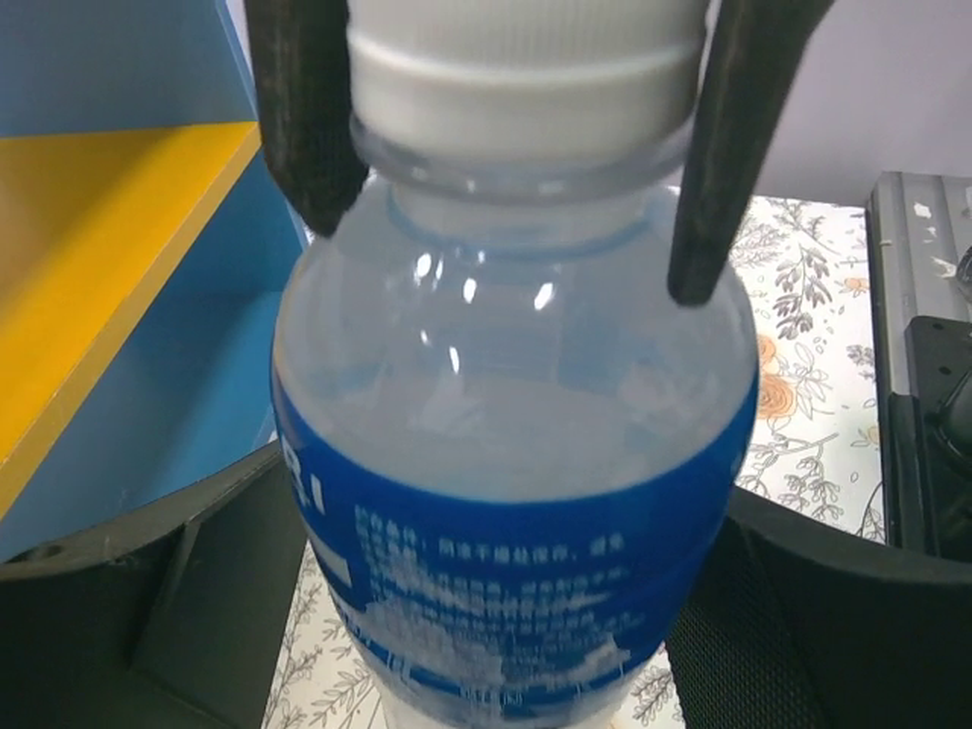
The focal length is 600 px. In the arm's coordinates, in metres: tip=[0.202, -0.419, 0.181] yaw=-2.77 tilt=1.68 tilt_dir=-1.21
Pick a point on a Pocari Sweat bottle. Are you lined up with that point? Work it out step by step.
Pocari Sweat bottle: at (514, 432)
Spot straight below the gripper: (501, 673)
Gap right in the picture ≈ 0.012 m
Gap up in the picture ≈ -0.061 m (measured in the arm's xy plane; from this camera angle, the point appears above the landing spot)
Picture right, in the arm's axes = (cos(yaw), sin(yaw)) = (cos(-2.77), sin(-2.77)) = (-0.932, -0.363)
Picture up, in the arm's axes = (-sin(yaw), cos(yaw)) = (0.363, -0.932)
Move = gap right * picture right + gap up * picture up = 0.012 * (-0.932, -0.363) + (-0.061) * (0.363, -0.932) = (-0.033, 0.052) m
New position = tip + move = (0.202, -0.419) + (-0.033, 0.052) = (0.169, -0.367) m
Distance to move = sqrt((-0.033)^2 + 0.052^2) = 0.062 m
Lined up (within 0.02 m)? 0.062 >= 0.02, so no
